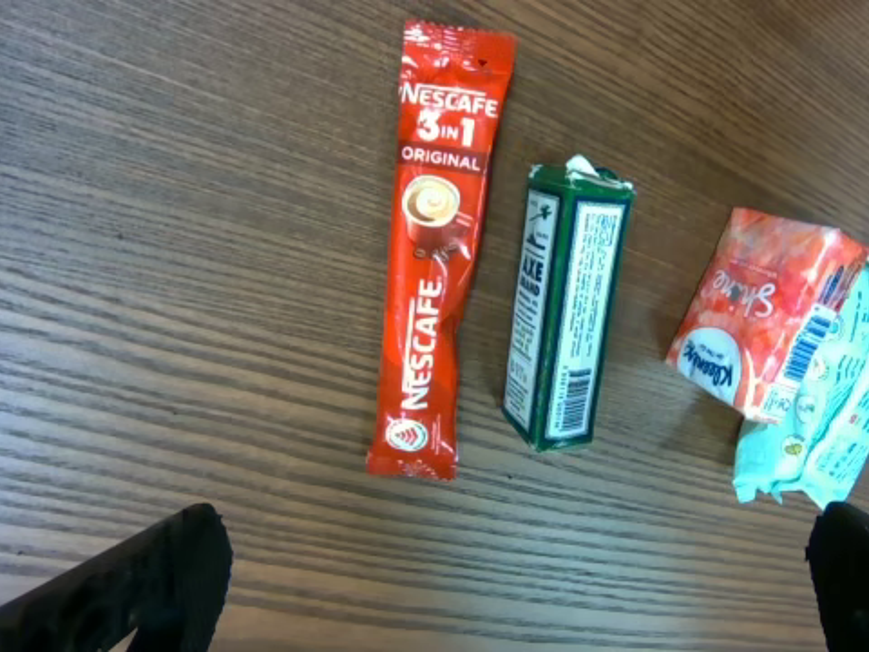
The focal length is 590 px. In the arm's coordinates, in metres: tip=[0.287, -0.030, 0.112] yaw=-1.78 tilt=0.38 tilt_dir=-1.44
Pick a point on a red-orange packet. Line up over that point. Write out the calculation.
Red-orange packet: pixel (455, 57)
Going straight down, the gripper lands at: (399, 321)
Offset right in the image ≈ 0.021 m
Offset up in the image ≈ 0.082 m
Image right, in the arm's axes = (cos(yaw), sin(yaw)) = (cos(-1.78), sin(-1.78)) = (-0.208, -0.978)
Image up, in the arm's axes = (-sin(yaw), cos(yaw)) = (0.978, -0.208)
Move = offset right * image right + offset up * image up = 0.021 * (-0.208, -0.978) + 0.082 * (0.978, -0.208) = (0.076, -0.038) m
Target = tip + move = (0.287, -0.030) + (0.076, -0.038) = (0.363, -0.068) m
Length of the move = sqrt(0.076^2 + (-0.038)^2) = 0.085 m
Lined up before the move (within 0.02 m)? 0.085 >= 0.02, so no
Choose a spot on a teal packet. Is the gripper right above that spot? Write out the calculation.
Teal packet: pixel (804, 453)
Going straight down, the gripper lands at: (399, 321)
Offset right in the image ≈ 0.172 m
Offset up in the image ≈ -0.075 m
Image right, in the arm's axes = (cos(yaw), sin(yaw)) = (cos(-1.78), sin(-1.78)) = (-0.208, -0.978)
Image up, in the arm's axes = (-sin(yaw), cos(yaw)) = (0.978, -0.208)
Move = offset right * image right + offset up * image up = 0.172 * (-0.208, -0.978) + (-0.075) * (0.978, -0.208) = (-0.109, -0.153) m
Target = tip + move = (0.287, -0.030) + (-0.109, -0.153) = (0.178, -0.183) m
Length of the move = sqrt((-0.109)^2 + (-0.153)^2) = 0.188 m
Lined up (within 0.02 m)? 0.188 >= 0.02, so no
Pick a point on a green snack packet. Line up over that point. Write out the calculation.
Green snack packet: pixel (580, 198)
Going straight down, the gripper lands at: (399, 321)
Offset right in the image ≈ 0.053 m
Offset up in the image ≈ 0.042 m
Image right, in the arm's axes = (cos(yaw), sin(yaw)) = (cos(-1.78), sin(-1.78)) = (-0.208, -0.978)
Image up, in the arm's axes = (-sin(yaw), cos(yaw)) = (0.978, -0.208)
Move = offset right * image right + offset up * image up = 0.053 * (-0.208, -0.978) + 0.042 * (0.978, -0.208) = (0.030, -0.061) m
Target = tip + move = (0.287, -0.030) + (0.030, -0.061) = (0.317, -0.091) m
Length of the move = sqrt(0.030^2 + (-0.061)^2) = 0.068 m
Lined up before the move (within 0.02 m)? 0.068 >= 0.02, so no
